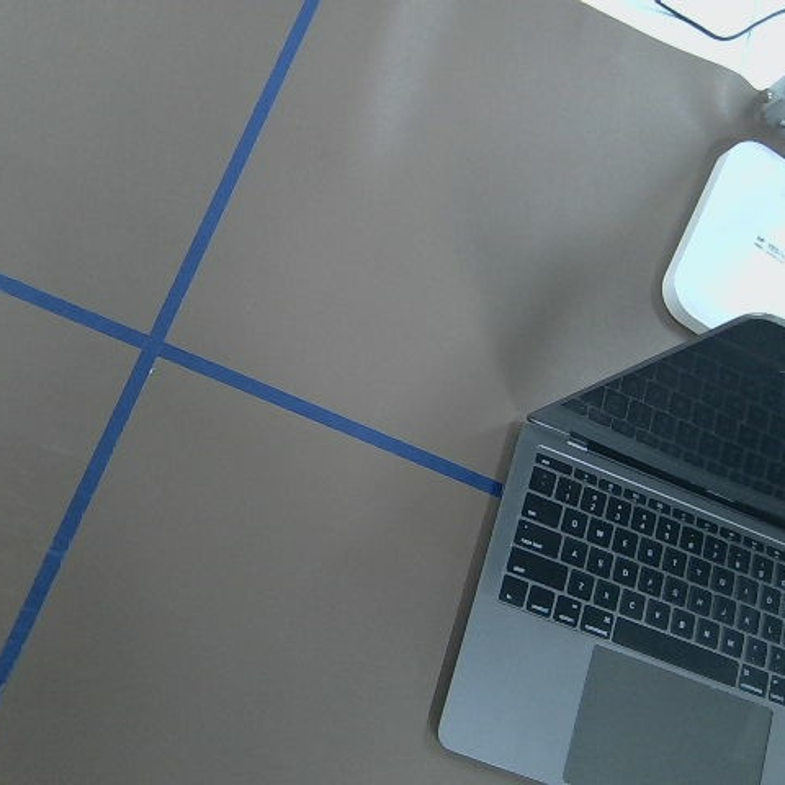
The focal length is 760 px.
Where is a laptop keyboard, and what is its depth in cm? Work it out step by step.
Position in the image: (610, 563)
Edges: (665, 661), (715, 524)
Size in the image = sqrt((715 - 665)^2 + (661 - 524)^2) = 146 px
Real size ≈ 10.1 cm
Depth = focal length * real size / size in the image = 760 * 10.1 / 146 = 52.6 cm
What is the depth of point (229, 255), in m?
0.50
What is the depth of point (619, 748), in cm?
47.7
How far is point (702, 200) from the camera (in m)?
0.58
